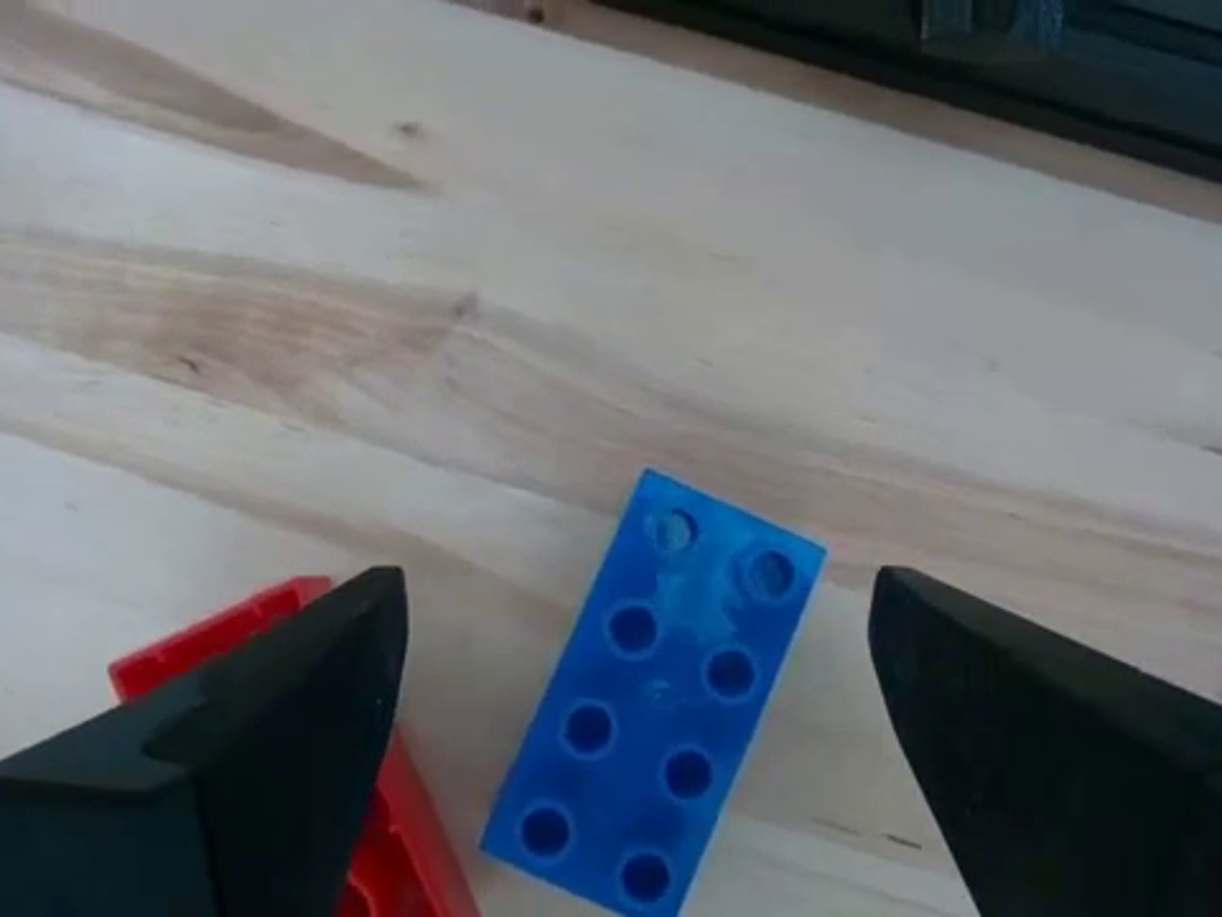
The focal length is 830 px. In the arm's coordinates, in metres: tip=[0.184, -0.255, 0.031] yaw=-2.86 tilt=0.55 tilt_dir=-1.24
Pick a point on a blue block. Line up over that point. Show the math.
Blue block: at (660, 694)
Where the gripper would land: (636, 606)
Error right in the picture ≈ 0.003 m
Error up in the picture ≈ -0.013 m
Picture right, in the arm's axes = (cos(yaw), sin(yaw)) = (cos(-2.86), sin(-2.86)) = (-0.961, -0.278)
Picture up, in the arm's axes = (-sin(yaw), cos(yaw)) = (0.278, -0.961)
Move = error right * picture right + error up * picture up = 0.003 * (-0.961, -0.278) + (-0.013) * (0.278, -0.961) = (-0.006, 0.012) m
Goal = tip + move = (0.184, -0.255) + (-0.006, 0.012) = (0.178, -0.243) m
Length of the move = sqrt((-0.006)^2 + 0.012^2) = 0.013 m
Lined up before moving (within 0.02 m)? 0.013 < 0.02, so yes
